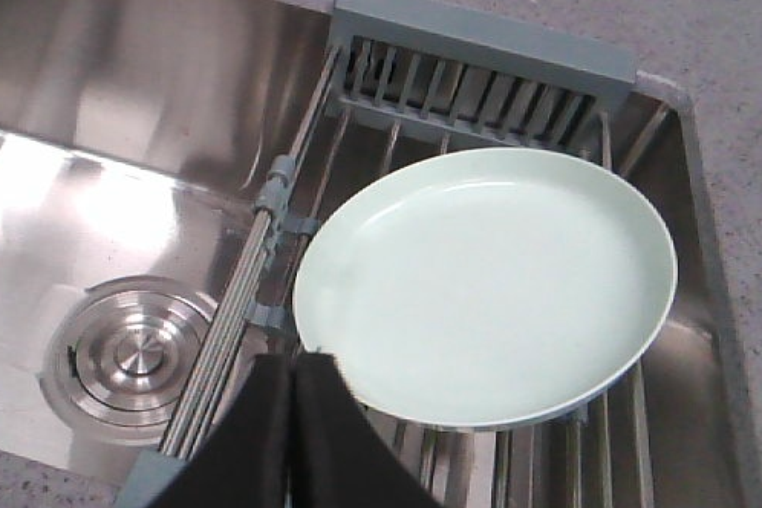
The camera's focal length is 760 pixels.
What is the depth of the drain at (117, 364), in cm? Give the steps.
True size ~ 12.5 cm
Edges: (89, 430), (155, 277)
Size in pixels = sqrt((155 - 89)**2 + (430 - 277)**2) = 167 px
Depth = focal length * true size / size in pixels = 760 * 12.5 / 167 = 56.9 cm
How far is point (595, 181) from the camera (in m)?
0.404
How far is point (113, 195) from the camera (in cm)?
62.9
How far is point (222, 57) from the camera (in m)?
0.552
